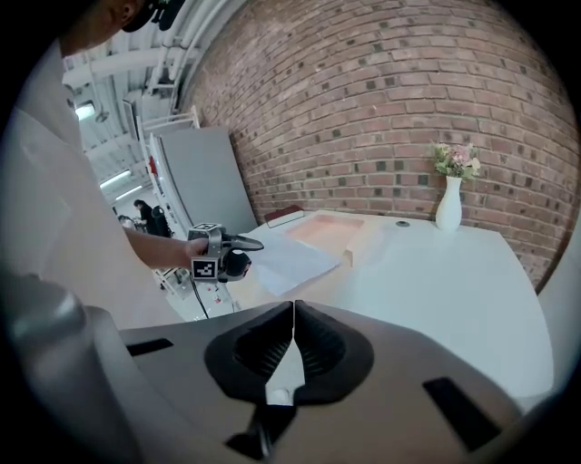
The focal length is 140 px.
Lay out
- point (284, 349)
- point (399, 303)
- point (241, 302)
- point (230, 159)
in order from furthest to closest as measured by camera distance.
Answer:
point (230, 159) → point (241, 302) → point (399, 303) → point (284, 349)

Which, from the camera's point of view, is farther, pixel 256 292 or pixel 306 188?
pixel 306 188

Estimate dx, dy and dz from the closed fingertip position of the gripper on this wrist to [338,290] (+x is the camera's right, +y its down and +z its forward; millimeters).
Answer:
(128, 97, 224)

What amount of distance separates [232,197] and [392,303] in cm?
119.5

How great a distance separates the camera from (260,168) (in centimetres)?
102.1

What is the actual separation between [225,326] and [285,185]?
0.969 meters

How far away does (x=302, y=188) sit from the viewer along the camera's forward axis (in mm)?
875

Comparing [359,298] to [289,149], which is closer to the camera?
[359,298]

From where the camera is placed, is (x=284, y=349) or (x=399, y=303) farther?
(x=399, y=303)

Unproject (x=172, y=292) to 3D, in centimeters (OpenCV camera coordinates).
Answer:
(-181.0, 90.0, 158.7)

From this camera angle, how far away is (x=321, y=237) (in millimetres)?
571

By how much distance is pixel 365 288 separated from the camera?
1.022ft

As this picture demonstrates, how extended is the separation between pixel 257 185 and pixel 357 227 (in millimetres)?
914

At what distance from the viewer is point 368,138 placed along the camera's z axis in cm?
50.5

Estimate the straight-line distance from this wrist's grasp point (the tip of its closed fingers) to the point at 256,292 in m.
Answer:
0.326

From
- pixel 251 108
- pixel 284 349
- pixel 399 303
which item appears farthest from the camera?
pixel 251 108

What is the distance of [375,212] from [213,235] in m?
0.727

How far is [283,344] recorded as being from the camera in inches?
3.53

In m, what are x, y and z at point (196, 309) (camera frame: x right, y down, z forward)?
(-1.127, 0.910, 1.308)

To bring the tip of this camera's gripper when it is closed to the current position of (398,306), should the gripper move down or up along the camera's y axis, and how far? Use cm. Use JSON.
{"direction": "down", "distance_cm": 11.5}

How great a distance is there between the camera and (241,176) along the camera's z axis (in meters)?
1.215

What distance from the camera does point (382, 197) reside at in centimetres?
59.3

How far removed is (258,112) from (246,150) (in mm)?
329

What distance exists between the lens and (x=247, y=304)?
355 millimetres

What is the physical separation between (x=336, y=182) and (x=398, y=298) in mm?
630

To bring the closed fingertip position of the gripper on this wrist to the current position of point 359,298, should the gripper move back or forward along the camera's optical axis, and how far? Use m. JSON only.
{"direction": "forward", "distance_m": 0.187}

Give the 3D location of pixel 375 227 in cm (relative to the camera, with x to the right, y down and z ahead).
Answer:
(30.1, -2.1, 44.8)
